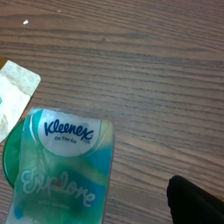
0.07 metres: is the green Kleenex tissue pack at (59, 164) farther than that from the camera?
yes
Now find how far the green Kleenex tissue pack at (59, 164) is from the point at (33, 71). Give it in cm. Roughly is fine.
roughly 15 centimetres
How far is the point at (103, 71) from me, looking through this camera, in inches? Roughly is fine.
Maybe 9 inches.
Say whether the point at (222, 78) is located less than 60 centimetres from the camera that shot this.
yes
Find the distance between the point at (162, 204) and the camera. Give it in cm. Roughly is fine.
It's roughly 22 centimetres from the lens.
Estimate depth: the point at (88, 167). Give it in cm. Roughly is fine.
11 centimetres or so.
